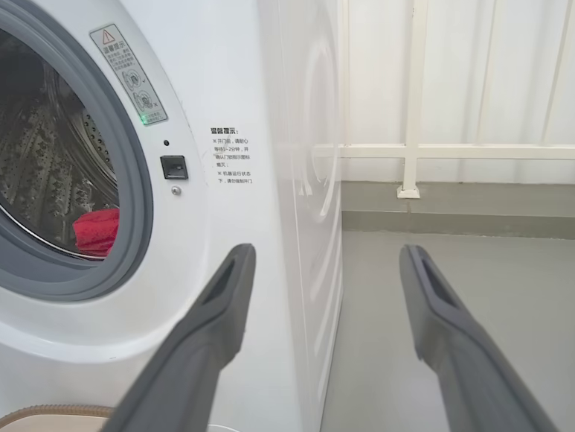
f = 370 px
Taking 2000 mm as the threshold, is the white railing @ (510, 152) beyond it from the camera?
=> no
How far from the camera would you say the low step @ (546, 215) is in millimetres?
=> 997 mm
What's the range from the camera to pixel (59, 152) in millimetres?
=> 738 mm
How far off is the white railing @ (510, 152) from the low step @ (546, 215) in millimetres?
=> 216 mm
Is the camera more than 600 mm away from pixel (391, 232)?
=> yes
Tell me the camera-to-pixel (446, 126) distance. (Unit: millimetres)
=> 1161 mm
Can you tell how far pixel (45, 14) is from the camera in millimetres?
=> 302 mm
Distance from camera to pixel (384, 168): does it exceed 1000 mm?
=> yes
